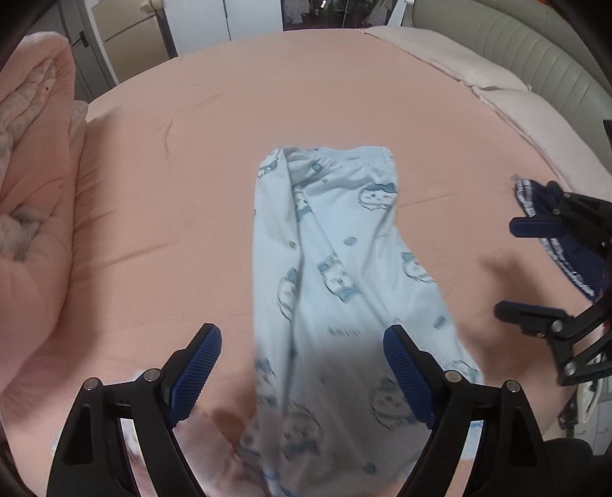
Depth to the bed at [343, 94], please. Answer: 32.8 cm
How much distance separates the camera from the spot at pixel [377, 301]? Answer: 17.6 cm
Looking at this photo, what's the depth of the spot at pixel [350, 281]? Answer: 18.2 cm
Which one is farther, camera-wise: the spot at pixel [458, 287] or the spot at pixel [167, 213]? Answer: the spot at pixel [167, 213]
